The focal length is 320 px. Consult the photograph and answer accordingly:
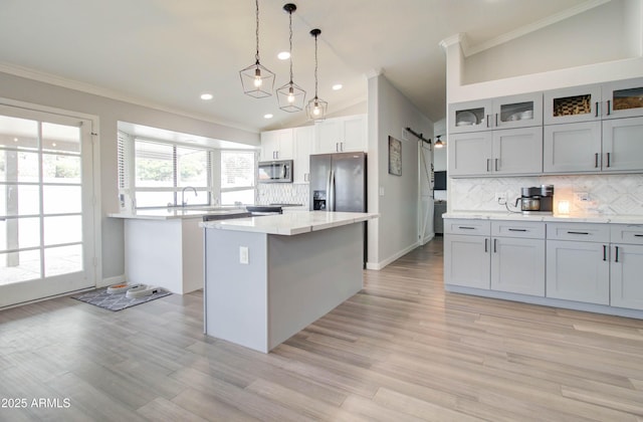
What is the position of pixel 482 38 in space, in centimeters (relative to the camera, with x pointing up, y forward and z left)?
(220, 403, -206)

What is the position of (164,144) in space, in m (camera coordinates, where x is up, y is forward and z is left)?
(1.11, 5.24, 2.61)

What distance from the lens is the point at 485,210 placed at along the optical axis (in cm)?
400

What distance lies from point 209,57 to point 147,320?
2.88 meters

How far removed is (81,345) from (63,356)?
0.17 metres

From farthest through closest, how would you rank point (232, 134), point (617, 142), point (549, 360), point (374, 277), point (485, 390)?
point (232, 134), point (374, 277), point (617, 142), point (549, 360), point (485, 390)

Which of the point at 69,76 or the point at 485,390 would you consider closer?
the point at 485,390

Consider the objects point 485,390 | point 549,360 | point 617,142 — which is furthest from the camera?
point 617,142

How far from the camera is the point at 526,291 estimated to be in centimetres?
329

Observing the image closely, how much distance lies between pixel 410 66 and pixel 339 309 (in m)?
3.70

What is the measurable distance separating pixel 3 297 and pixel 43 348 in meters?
1.36

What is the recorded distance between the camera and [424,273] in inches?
178

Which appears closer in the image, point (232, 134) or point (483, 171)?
point (483, 171)

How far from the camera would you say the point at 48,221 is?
137 inches

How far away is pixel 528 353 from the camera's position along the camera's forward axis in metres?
2.26

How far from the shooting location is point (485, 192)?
401 centimetres

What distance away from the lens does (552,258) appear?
317cm

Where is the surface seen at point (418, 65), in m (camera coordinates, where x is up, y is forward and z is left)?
(2.17, 4.72, -1.45)

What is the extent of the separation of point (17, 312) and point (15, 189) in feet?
4.03

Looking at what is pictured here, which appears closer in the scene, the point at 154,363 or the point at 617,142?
the point at 154,363

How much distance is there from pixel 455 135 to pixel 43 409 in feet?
14.0

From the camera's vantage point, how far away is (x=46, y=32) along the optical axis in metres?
2.81

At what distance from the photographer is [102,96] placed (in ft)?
12.6
